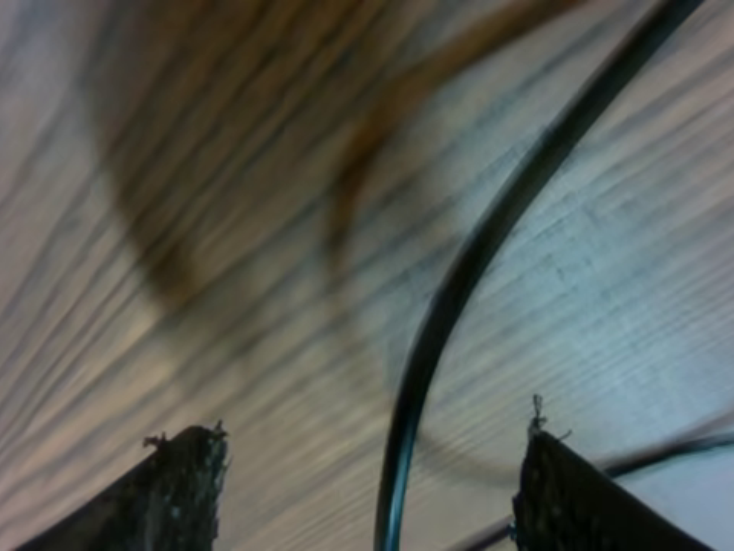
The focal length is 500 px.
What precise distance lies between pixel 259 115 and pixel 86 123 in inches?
1.14

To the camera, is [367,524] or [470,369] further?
[367,524]

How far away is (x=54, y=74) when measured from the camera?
7.9cm

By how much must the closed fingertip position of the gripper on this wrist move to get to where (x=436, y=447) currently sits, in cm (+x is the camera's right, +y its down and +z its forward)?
(1.9, 1.8, 5.5)

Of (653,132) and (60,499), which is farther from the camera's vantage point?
(60,499)

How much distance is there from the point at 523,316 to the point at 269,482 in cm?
9.4

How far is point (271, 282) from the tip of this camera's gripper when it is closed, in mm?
42

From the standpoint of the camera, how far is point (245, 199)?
0.312 ft

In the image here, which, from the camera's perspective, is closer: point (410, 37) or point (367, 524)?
point (410, 37)

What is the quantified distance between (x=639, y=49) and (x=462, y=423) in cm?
10.3

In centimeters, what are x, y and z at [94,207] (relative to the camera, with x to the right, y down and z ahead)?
(-5.1, -1.3, 9.4)

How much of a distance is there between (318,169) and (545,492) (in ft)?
0.227

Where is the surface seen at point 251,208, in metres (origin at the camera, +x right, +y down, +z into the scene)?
(-0.022, -0.013, 0.096)

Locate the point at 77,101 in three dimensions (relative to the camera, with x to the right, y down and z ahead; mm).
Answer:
(-48, -29, 82)

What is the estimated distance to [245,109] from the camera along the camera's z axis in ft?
0.278

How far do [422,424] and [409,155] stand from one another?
8.3cm

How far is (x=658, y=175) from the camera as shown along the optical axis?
0.321 ft

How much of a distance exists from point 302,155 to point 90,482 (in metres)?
0.123

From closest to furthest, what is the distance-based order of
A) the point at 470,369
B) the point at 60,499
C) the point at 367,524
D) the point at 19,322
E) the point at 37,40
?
the point at 37,40 < the point at 19,322 < the point at 470,369 < the point at 60,499 < the point at 367,524

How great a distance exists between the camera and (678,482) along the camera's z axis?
17.5 centimetres

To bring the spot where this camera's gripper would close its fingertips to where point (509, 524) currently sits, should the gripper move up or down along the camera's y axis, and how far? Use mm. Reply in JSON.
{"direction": "down", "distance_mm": 59}

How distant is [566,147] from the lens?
0.093 meters

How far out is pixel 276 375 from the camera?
125 mm

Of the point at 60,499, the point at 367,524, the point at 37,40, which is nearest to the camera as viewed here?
the point at 37,40

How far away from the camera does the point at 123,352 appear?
117 mm

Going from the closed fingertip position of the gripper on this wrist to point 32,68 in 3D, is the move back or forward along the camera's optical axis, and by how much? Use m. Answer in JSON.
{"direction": "back", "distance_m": 0.017}

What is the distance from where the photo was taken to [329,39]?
0.258 ft
